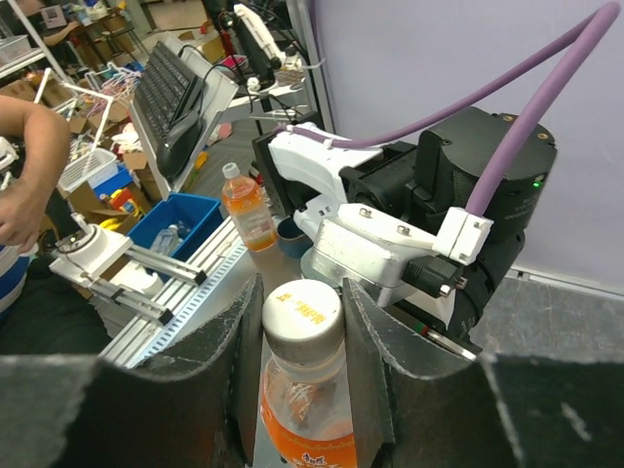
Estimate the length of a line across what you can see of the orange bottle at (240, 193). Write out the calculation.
Real span ≈ 20.0 cm
Edge pixels: (226, 164), (267, 247)
Apparent span = √((267 − 226)² + (247 − 164)²) = 93 px
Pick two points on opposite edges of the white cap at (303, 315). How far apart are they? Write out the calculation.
Real span ≈ 3.2 cm
Edge pixels: (303, 279), (303, 366)
Apparent span = 366 − 279 = 87 px
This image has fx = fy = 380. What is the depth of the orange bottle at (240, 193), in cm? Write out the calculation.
Distance from the camera = focal length × real span / apparent span = 380 × 20.0 / 93 = 81.7 cm
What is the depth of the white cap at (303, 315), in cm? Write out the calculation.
Distance from the camera = focal length × real span / apparent span = 380 × 3.2 / 87 = 14.0 cm
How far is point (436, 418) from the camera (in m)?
0.05
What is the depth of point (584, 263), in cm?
65.7
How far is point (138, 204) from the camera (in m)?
2.41
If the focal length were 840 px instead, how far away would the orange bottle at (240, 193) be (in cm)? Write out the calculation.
Distance from the camera = focal length × real span / apparent span = 840 × 20.0 / 93 = 180.6 cm
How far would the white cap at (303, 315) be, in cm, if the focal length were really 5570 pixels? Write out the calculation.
Distance from the camera = focal length × real span / apparent span = 5570 × 3.2 / 87 = 204.9 cm
